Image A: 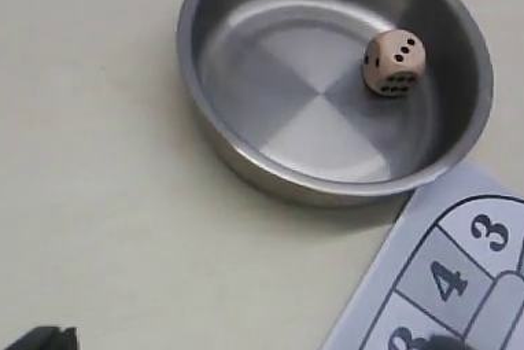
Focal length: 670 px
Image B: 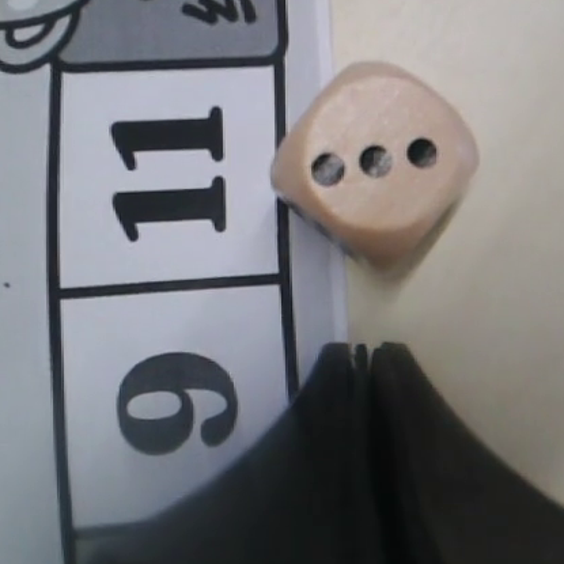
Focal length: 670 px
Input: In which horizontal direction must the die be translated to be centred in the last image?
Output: left
